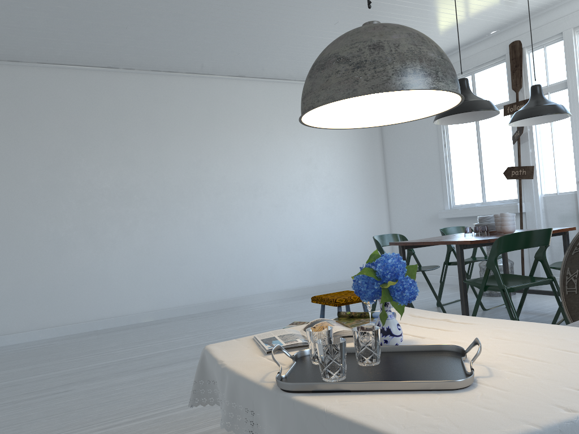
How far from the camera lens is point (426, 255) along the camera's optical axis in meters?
8.71

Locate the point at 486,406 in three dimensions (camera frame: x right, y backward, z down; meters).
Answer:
(0.48, -1.23, 0.44)

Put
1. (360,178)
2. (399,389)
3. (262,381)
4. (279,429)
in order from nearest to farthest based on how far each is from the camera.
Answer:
1. (399,389)
2. (279,429)
3. (262,381)
4. (360,178)

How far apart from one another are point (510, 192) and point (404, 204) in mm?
2173

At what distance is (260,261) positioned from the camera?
8177 millimetres

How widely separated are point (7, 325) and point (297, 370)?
19.9 ft

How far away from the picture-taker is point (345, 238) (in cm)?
899

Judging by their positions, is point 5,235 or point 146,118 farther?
point 146,118

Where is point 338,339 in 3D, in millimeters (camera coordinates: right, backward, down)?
(154, -1565, 355)

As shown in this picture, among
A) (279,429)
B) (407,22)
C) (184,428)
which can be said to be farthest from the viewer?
(407,22)

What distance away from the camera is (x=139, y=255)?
23.8ft

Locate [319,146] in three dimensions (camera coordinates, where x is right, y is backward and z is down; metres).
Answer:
(0.52, -8.80, -1.40)

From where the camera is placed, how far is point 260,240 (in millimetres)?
8194

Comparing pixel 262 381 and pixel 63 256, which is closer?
pixel 262 381

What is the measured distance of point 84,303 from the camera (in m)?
6.88

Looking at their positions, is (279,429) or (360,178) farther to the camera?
(360,178)

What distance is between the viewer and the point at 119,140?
7188mm

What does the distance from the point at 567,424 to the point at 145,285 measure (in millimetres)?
6743

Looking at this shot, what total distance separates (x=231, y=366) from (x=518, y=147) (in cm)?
615

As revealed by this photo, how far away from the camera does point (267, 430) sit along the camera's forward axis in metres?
1.57

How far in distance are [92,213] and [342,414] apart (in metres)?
6.43

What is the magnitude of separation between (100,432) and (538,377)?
2.74 meters

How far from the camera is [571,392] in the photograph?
1.28 metres
